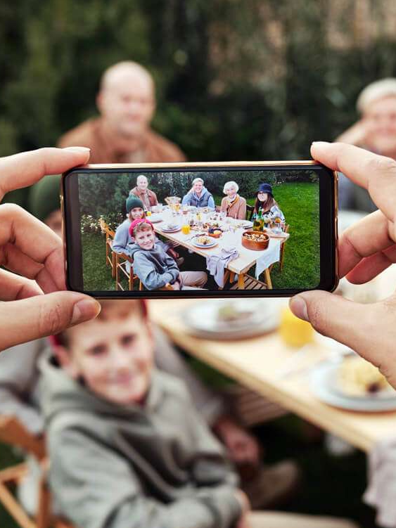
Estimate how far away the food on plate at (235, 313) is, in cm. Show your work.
Opposite edges: (217, 309), (253, 315)
Physical span ≈ 12.7 cm
Span in pixels = √((253 - 217)² + (315 - 309)²) = 36 px
Focal length ≈ 750 px
Depth = focal length · physical span / span in pixels = 750 · 12.7 / 36 = 264.6 cm
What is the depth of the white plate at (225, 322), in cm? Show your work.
Opposite edges: (181, 320), (280, 318)
Physical span ≈ 34.6 cm
Span in pixels = √((280 - 181)² + (320 - 318)²) = 99 px
Depth = focal length · physical span / span in pixels = 750 · 34.6 / 99 = 262.1 cm
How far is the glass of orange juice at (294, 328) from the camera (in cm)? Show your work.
Opposite edges: (280, 316), (313, 341)
Physical span ≈ 13.2 cm
Span in pixels = √((313 - 280)² + (341 - 316)²) = 41 px
Depth = focal length · physical span / span in pixels = 750 · 13.2 / 41 = 241.5 cm
